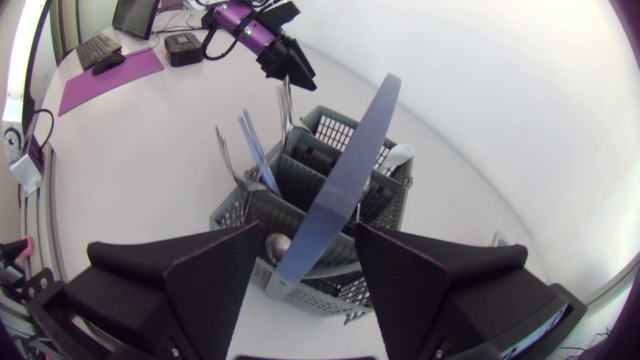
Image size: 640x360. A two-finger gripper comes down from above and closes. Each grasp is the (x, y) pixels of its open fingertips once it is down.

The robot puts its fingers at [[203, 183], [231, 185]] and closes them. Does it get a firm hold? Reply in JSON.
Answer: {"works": false, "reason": "misses"}

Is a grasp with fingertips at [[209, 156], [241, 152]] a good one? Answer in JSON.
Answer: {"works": true}

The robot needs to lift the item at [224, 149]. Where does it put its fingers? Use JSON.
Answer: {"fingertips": [[214, 152], [234, 148]]}

